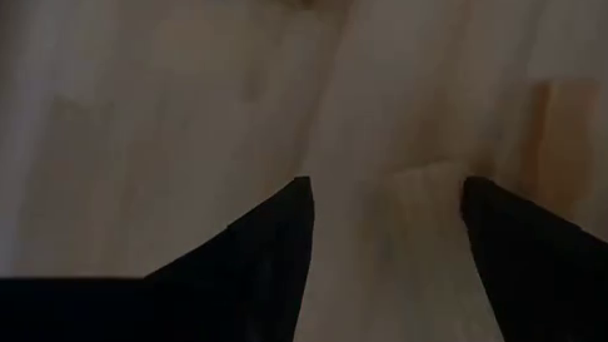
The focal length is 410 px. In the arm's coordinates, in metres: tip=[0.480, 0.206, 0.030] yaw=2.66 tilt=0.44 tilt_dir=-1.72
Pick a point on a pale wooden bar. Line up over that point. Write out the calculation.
Pale wooden bar: pixel (429, 201)
Going straight down, the gripper lands at: (397, 194)
Error right in the image ≈ 0.009 m
Error up in the image ≈ -0.002 m
Image right, in the arm's axes = (cos(yaw), sin(yaw)) = (cos(2.66), sin(2.66)) = (-0.886, 0.463)
Image up, in the arm's axes = (-sin(yaw), cos(yaw)) = (-0.463, -0.886)
Move = error right × image right + error up × image up = 0.009 × (-0.886, 0.463) + (-0.002) × (-0.463, -0.886) = (-0.007, 0.006) m
Target = tip + move = (0.480, 0.206) + (-0.007, 0.006) = (0.473, 0.212) m
Length of the move = √((-0.007)² + 0.006²) = 0.009 m
Lined up to begin with (within 0.02 m)? 0.009 < 0.02, so yes
